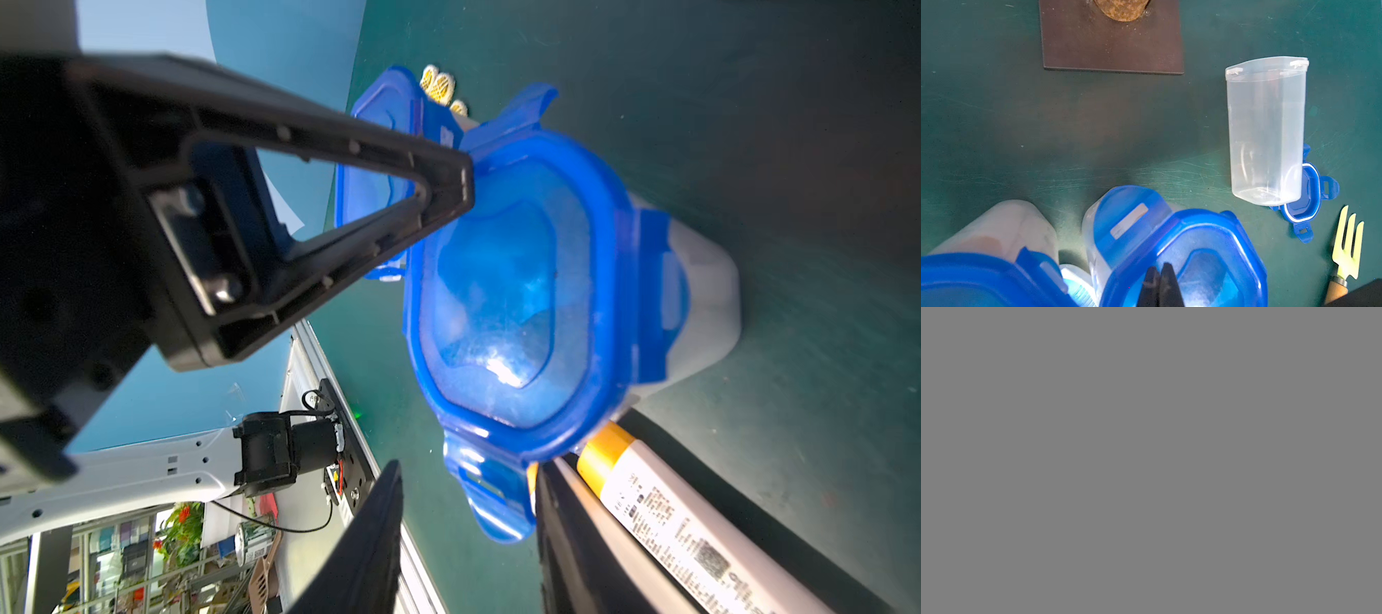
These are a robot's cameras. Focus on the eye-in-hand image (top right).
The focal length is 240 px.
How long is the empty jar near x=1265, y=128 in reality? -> roughly 134 mm
